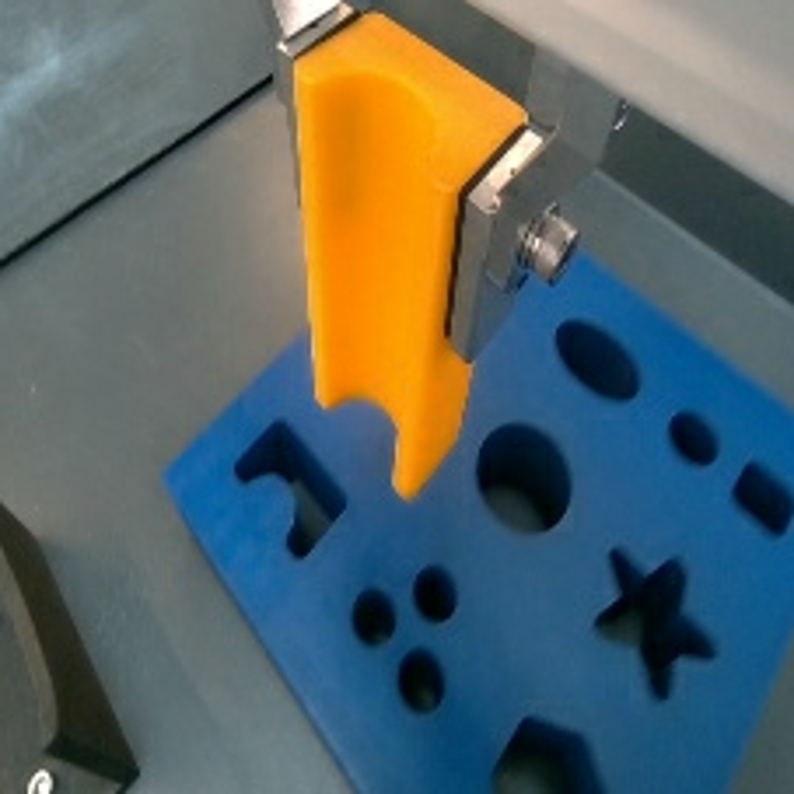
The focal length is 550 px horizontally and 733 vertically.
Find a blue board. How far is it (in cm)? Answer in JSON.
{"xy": [603, 585], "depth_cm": 22.2}
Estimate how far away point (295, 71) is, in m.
0.124
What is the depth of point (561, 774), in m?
0.230
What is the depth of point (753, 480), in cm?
24.9
